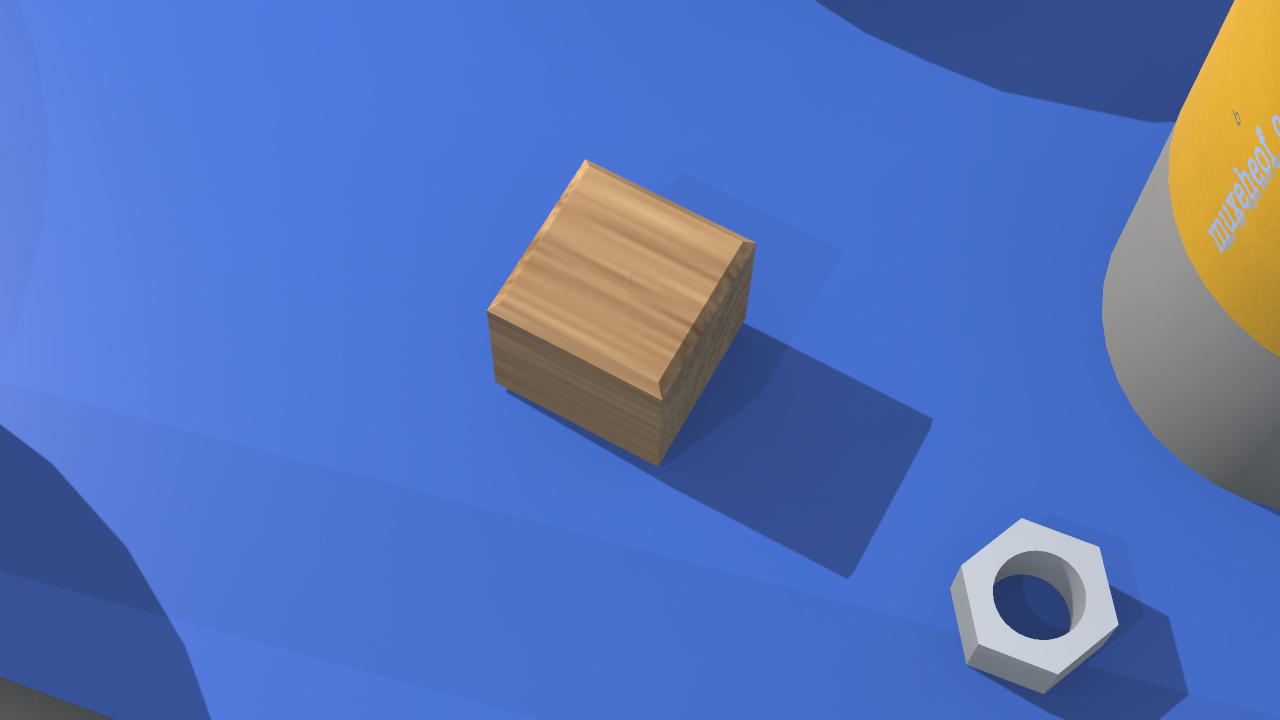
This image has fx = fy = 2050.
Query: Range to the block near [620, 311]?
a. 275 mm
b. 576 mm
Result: a
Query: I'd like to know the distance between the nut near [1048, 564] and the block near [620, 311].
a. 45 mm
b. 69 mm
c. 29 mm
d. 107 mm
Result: b
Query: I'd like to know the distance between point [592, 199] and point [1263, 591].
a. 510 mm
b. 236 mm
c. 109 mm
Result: c
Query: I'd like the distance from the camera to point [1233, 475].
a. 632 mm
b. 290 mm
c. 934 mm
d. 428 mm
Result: b
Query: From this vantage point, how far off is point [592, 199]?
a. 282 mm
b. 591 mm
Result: a
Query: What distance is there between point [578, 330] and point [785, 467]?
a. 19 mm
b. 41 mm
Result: b
